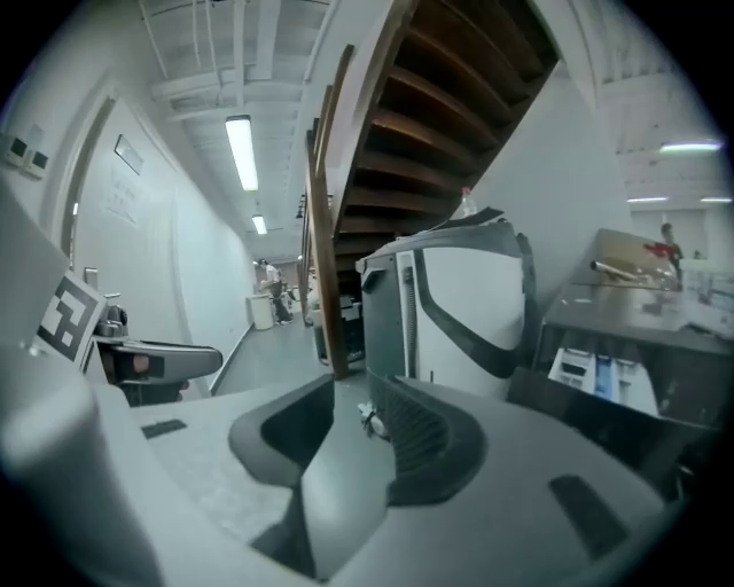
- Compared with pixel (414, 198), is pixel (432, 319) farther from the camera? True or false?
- False.
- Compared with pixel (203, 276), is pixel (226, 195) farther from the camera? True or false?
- True.
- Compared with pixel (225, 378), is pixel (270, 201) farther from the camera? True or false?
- True.
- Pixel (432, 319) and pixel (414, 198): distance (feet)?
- ~4.2 feet.
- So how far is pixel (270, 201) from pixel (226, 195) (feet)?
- ~2.6 feet.
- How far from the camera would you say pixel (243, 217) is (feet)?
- ~10.1 feet.
